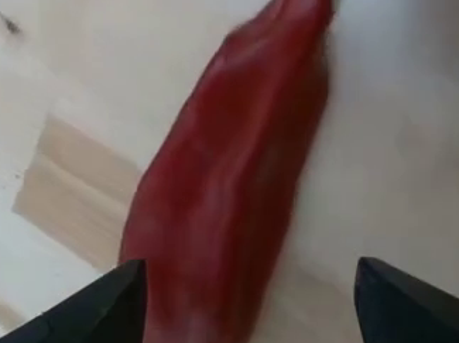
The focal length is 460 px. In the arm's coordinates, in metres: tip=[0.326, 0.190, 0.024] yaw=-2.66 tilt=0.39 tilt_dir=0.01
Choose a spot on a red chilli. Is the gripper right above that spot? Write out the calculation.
Red chilli: at (226, 212)
Going straight down, the gripper lands at: (267, 257)
Gap right in the image ≈ -0.009 m
Gap up in the image ≈ 0.014 m
Image right, in the arm's axes = (cos(yaw), sin(yaw)) = (cos(-2.66), sin(-2.66)) = (-0.886, -0.463)
Image up, in the arm's axes = (-sin(yaw), cos(yaw)) = (0.463, -0.886)
Move = gap right * image right + gap up * image up = -0.009 * (-0.886, -0.463) + 0.014 * (0.463, -0.886) = (0.014, -0.008) m
New position = tip + move = (0.326, 0.190) + (0.014, -0.008) = (0.340, 0.182) m
Distance to move = sqrt(0.014^2 + (-0.008)^2) = 0.016 m
Lined up (within 0.02 m)? 0.016 < 0.02, so yes
